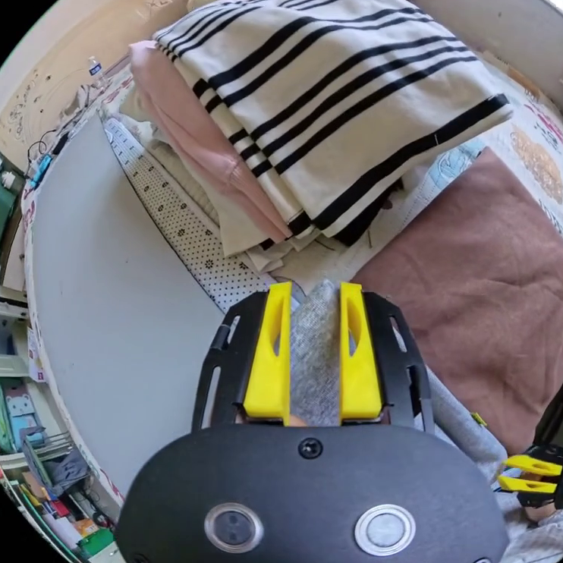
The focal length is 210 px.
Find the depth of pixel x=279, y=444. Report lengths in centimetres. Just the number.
4.6
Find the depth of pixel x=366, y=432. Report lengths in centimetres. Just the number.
4.6
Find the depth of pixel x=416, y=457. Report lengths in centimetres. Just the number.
3.6
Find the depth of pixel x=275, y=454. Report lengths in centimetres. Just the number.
4.4
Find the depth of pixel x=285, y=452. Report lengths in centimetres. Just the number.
4.4
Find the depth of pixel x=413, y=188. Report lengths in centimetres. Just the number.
22.3
